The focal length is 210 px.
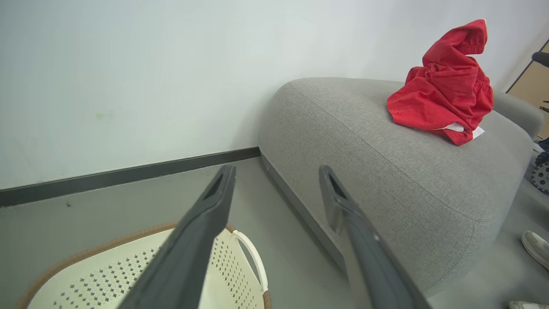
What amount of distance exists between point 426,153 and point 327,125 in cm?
19.1

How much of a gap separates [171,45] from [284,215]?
1.695 ft

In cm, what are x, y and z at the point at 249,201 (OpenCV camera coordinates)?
(-7.9, 11.4, 63.8)

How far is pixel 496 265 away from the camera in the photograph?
67.8 cm

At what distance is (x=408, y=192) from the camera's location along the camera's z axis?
34.2 cm

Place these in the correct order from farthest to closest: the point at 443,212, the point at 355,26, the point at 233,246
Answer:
the point at 355,26 → the point at 233,246 → the point at 443,212

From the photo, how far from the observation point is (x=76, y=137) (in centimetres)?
44.7

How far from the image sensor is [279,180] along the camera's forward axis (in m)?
0.611

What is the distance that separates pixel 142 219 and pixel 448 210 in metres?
0.630

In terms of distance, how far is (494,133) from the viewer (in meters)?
0.526

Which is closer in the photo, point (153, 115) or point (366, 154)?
point (366, 154)

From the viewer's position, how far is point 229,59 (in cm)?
51.3

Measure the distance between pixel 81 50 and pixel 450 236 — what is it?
27.61 inches

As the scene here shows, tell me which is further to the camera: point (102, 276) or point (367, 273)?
point (102, 276)

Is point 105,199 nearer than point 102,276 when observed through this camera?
No

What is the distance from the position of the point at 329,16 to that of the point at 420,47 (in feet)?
1.847

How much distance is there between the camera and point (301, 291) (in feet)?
1.602

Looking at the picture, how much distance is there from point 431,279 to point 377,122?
0.295 metres

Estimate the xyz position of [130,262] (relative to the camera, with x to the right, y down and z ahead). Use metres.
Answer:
(-0.259, 0.176, 0.362)

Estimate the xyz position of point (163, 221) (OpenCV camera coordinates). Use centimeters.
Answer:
(-28.1, 14.4, 51.6)

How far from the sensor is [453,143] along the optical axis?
417 millimetres

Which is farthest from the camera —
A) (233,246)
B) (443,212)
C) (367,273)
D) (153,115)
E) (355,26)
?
(355,26)

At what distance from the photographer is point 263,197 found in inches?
26.09
